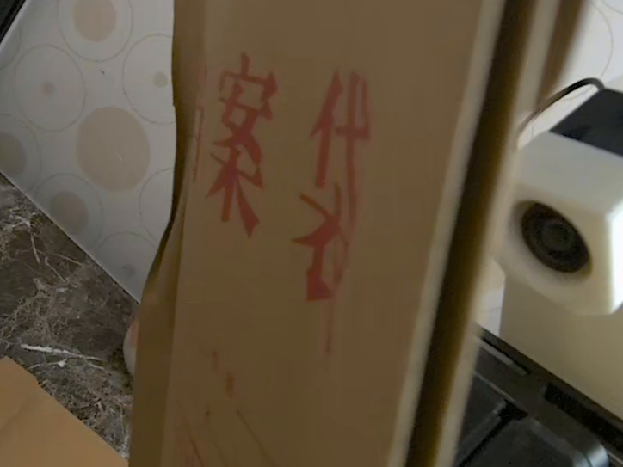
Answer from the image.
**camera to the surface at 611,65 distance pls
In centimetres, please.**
The camera is 63.4 centimetres from the surface at 611,65.

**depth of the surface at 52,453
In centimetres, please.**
The camera is 50.1 centimetres from the surface at 52,453.

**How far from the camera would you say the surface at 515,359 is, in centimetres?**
About 18.5 centimetres from the camera.

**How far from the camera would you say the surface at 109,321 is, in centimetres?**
The surface at 109,321 sits about 66.8 centimetres away.

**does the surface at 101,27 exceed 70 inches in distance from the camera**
no

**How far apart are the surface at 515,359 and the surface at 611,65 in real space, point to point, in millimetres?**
It comes to 563 millimetres.

